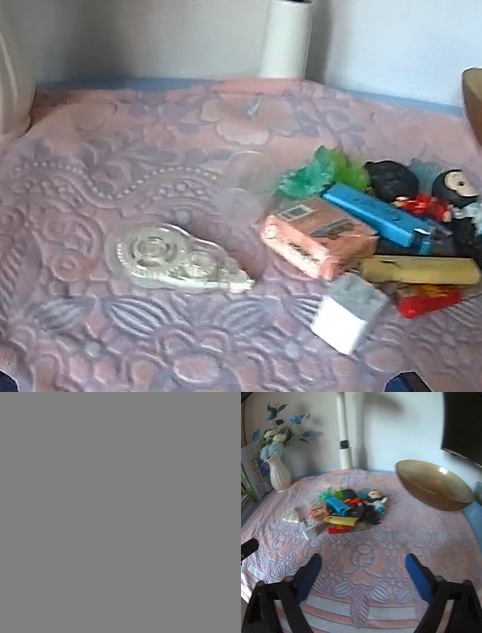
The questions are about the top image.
The vector from the spot at pixel (460,251) to the patterned counter @ (76,172) has a length of 28.4 cm.
The vector from the spot at pixel (3,324) to the spot at pixel (170,117) has a length of 23.9 cm.
The vector from the spot at pixel (248,217) to the spot at pixel (232,57) has a length of 27.6 cm.
The vector from the spot at pixel (338,370) to the spot at pixel (391,97) has a length of 43.1 cm.
Of the spot at pixel (391,97) and the spot at pixel (3,324), the more distant from the viewpoint is the spot at pixel (391,97).
In this image, the depth of the spot at pixel (232,57) is roughly 50.3 cm.
